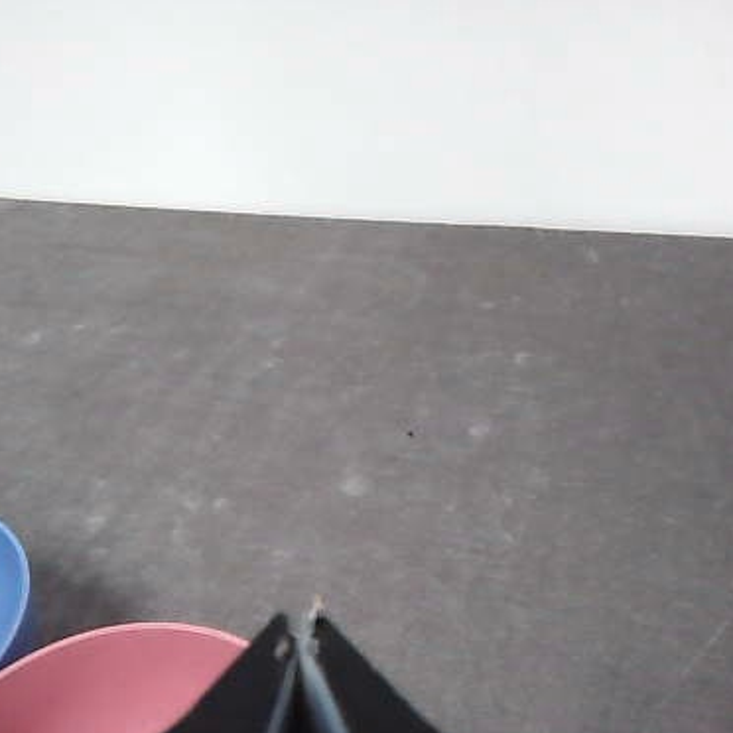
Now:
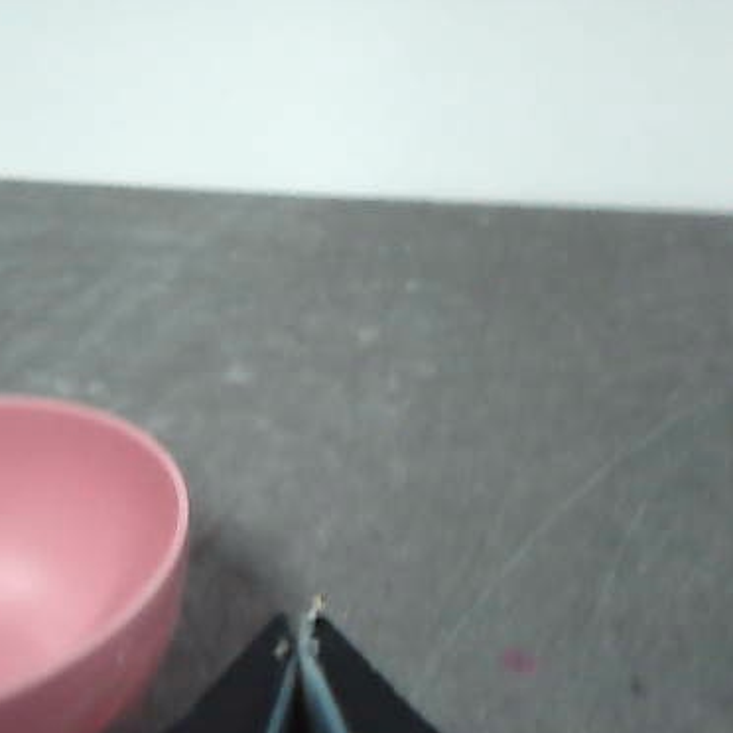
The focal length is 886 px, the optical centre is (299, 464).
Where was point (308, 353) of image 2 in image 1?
[421, 456]
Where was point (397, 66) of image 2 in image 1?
[503, 95]
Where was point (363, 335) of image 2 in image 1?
[475, 431]
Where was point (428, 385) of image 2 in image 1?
[543, 502]
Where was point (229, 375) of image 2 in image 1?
[346, 486]
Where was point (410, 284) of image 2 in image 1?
[519, 356]
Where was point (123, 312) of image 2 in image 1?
[237, 397]
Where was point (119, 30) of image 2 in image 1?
[215, 62]
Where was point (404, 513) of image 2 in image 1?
[527, 677]
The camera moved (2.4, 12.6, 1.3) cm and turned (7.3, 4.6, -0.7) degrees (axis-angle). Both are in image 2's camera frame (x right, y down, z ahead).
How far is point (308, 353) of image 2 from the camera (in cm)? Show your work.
Same point in image 1: (421, 456)
Lens distortion: small
Corrected for the turn = (421, 456) rotated by (-7.3, -4.6, 0.7) degrees = (349, 570)
Shift in y = 570 - 353 = 217 px
Pixels from centre = 570 - 464 = 106 px
Depth = (focal length × move down - pixels from centre × move ahead) / shift = (886 × 12.6 - 106 × 1.3) / 217 = (11163.6 - 137.8) / 217 = 11025.8 / 217 = 50.8 cm
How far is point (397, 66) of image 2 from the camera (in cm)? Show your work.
Same point in image 1: (503, 95)
Lens distortion: small
Corrected for the turn = (503, 95) rotated by (-7.3, -4.6, 0.7) degrees = (426, 228)
Shift in y = 228 - 66 = 162 px
Pixels from centre = 228 - 464 = -236 px
Depth = (focal length × move down - pixels from centre × move ahead) / shift = (886 × 12.6 - (-236) × 1.3) / 162 = (11163.6 - (-306.8)) / 162 = 11470.4 / 162 = 70.8 cm
